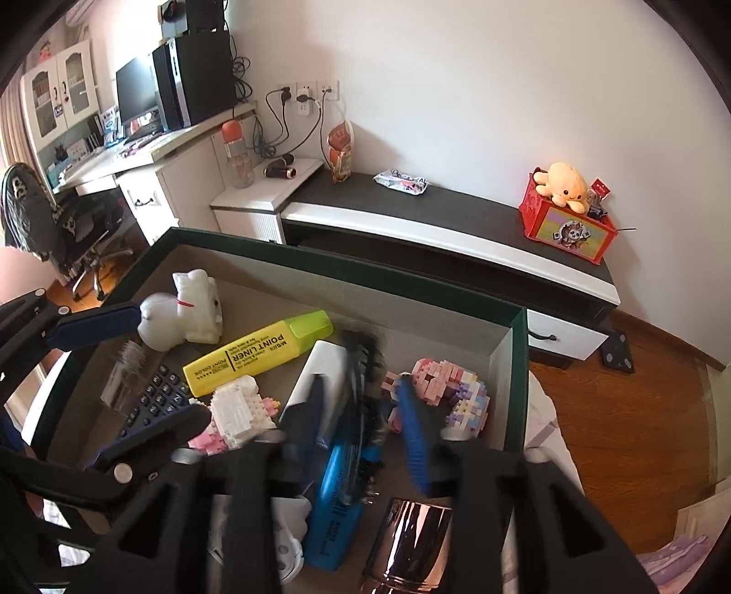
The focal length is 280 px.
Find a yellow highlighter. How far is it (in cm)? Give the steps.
Location: (283, 341)
Opposite edges: (251, 333), (267, 370)
Apparent size = sqrt((267 - 251)**2 + (370 - 333)**2) = 40 px
Physical size ~ 2.5 cm
Distance from the camera = focal length * physical size / apparent size = 280 * 2.5 / 40 = 17.5 cm
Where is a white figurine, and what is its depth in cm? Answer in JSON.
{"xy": [191, 316], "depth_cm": 16.2}
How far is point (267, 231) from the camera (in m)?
0.899
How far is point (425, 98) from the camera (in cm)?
72.7
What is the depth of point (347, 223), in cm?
80.6
